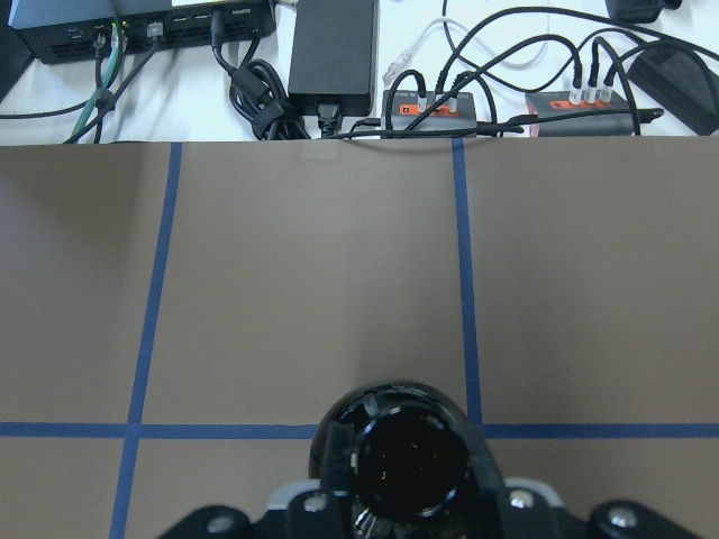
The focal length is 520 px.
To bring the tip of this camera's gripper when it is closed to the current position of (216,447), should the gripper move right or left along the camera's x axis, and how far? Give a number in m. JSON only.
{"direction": "left", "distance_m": 0.114}

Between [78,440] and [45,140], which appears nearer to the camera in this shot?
[78,440]

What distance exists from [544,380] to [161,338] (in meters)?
0.281

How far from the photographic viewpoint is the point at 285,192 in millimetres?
427

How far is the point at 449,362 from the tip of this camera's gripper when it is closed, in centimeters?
22.1

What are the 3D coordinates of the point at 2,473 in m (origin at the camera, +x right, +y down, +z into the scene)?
(-0.249, 0.141, 0.355)

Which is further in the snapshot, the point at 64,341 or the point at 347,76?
the point at 347,76

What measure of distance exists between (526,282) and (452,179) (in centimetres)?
10.4

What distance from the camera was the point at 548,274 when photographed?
1.302ft

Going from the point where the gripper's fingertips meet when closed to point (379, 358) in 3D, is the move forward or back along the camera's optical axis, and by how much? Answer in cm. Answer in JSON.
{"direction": "forward", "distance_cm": 21.7}

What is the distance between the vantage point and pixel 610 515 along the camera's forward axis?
10.7cm

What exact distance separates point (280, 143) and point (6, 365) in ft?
0.886

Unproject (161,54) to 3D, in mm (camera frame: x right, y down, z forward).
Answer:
(-228, -241, 583)

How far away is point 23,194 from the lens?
0.432 meters

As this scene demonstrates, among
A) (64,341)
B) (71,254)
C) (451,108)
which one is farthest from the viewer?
(451,108)

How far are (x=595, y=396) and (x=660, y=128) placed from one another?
12.22 inches

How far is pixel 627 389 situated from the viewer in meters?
0.366

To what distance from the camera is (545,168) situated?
0.429m

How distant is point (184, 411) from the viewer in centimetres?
36.7

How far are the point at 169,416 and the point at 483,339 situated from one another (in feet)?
0.759

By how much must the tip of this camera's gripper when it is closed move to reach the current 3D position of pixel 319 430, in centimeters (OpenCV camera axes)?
(-2.8, 0.1, 3.0)

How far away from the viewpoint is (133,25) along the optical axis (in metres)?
0.538

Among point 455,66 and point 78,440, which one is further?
point 455,66

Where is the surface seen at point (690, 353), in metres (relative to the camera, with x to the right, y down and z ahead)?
(0.235, 0.061, 0.373)

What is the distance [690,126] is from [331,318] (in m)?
0.417

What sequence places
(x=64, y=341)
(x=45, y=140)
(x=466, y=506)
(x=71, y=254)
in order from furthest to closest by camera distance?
(x=45, y=140) > (x=71, y=254) > (x=64, y=341) > (x=466, y=506)

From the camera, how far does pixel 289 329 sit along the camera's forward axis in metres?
0.387
